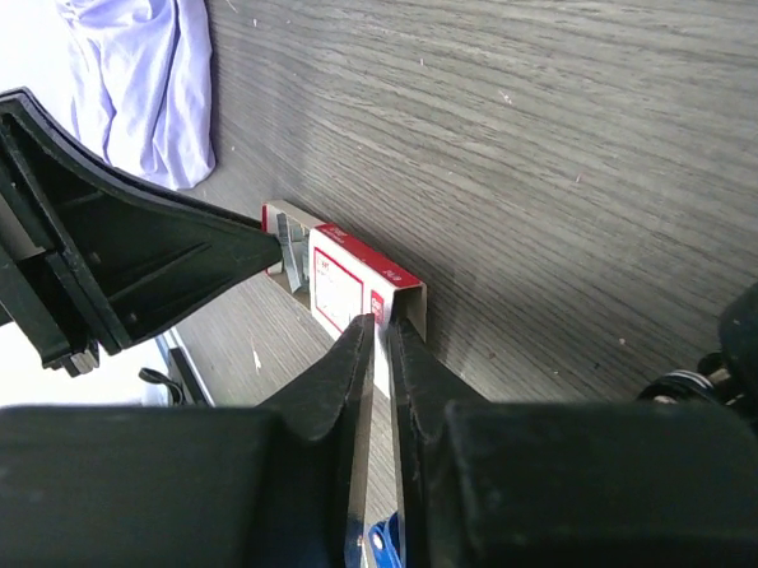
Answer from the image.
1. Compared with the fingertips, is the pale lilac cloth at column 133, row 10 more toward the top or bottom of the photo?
Top
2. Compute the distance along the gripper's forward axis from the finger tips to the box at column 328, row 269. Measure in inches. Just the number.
1.3
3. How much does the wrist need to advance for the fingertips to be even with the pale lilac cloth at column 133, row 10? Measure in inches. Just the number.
9.0
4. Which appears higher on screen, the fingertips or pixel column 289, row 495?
The fingertips
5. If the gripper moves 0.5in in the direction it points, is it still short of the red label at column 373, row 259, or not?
Yes
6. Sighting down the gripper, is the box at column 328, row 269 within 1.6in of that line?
Yes
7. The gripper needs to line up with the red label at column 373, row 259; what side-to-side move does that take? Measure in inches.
left: 0.1
